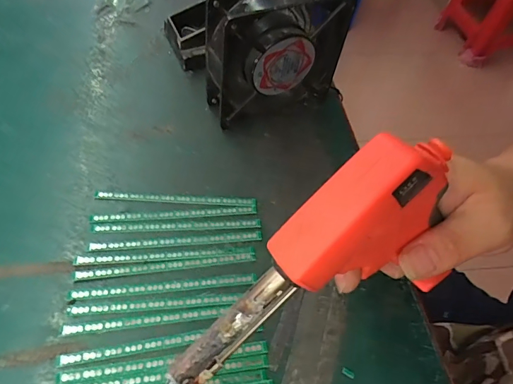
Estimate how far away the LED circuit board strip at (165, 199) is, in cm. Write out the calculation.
Opposite edges: (94, 195), (256, 202)
Physical span ≈ 13.7 cm
Span in pixels = √((256 - 94)² + (202 - 195)²) = 162 px
Focal length ≈ 390 px
Distance from the camera = focal length · physical span / span in pixels = 390 · 13.7 / 162 = 33.0 cm
